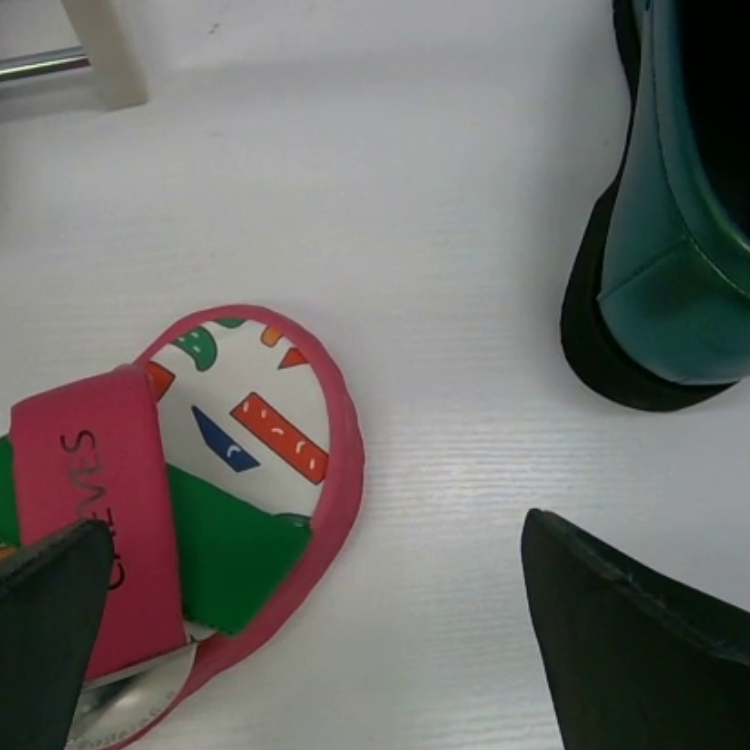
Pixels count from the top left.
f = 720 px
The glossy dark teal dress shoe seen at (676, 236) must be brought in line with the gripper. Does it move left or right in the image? Left.
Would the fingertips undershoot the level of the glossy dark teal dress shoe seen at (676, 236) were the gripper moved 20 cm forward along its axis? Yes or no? No.
